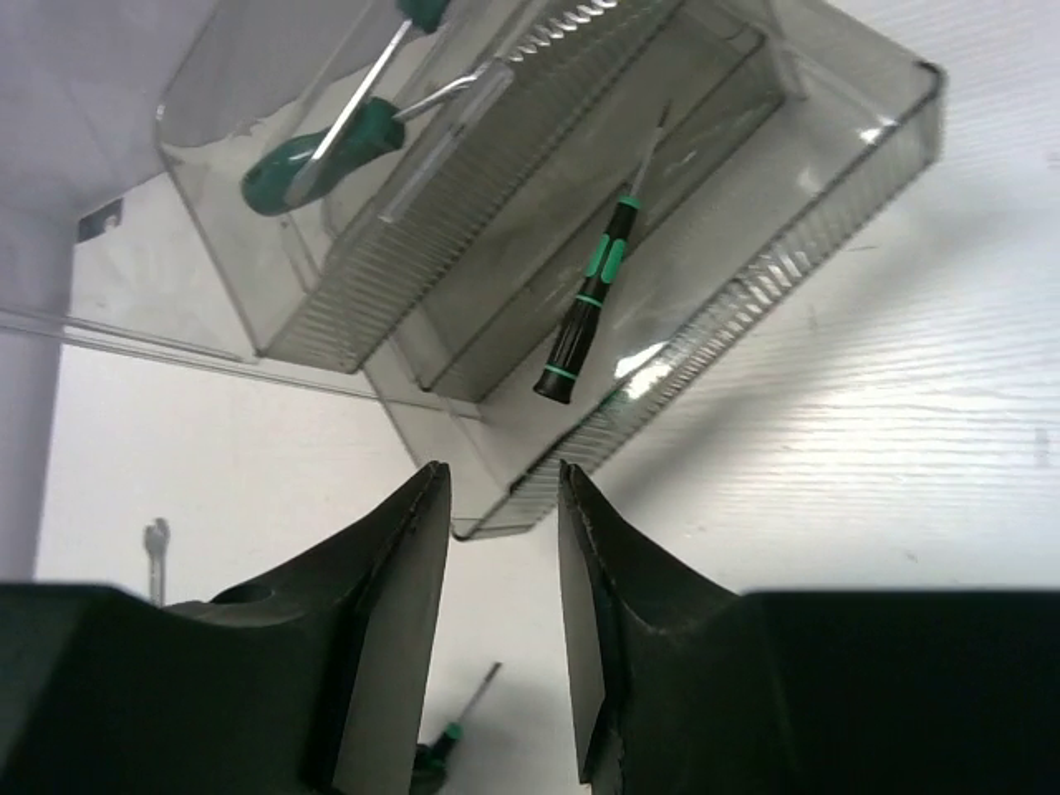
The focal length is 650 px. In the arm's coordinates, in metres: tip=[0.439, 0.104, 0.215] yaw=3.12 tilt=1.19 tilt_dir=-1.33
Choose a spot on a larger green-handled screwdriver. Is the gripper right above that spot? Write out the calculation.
Larger green-handled screwdriver: at (315, 153)
Where the gripper would land: (743, 520)
Offset right in the picture ≈ -0.147 m
Offset up in the picture ≈ 0.167 m
Picture right, in the arm's axes = (cos(yaw), sin(yaw)) = (cos(3.12), sin(3.12)) = (-1.000, 0.022)
Picture up, in the arm's axes = (-sin(yaw), cos(yaw)) = (-0.022, -1.000)
Move = offset right × picture right + offset up × picture up = -0.147 × (-1.000, 0.022) + 0.167 × (-0.022, -1.000) = (0.143, -0.170) m
Goal = tip + move = (0.439, 0.104) + (0.143, -0.170) = (0.582, -0.066) m
Length of the move = √(0.143² + (-0.170)²) = 0.222 m
Lined up (within 0.02 m)? 0.222 ≥ 0.02, so no
